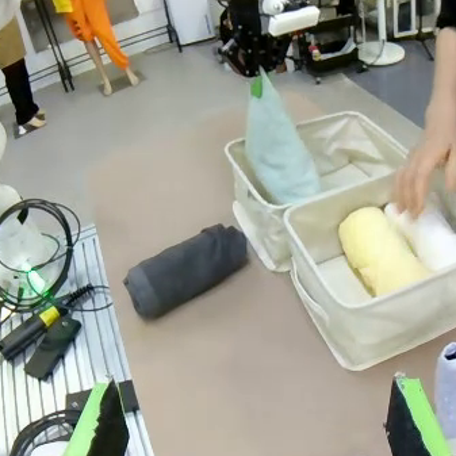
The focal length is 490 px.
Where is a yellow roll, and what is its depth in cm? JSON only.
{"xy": [383, 261], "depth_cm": 70.1}
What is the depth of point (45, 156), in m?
3.093
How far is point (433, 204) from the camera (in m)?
0.776
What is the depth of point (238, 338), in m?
0.727
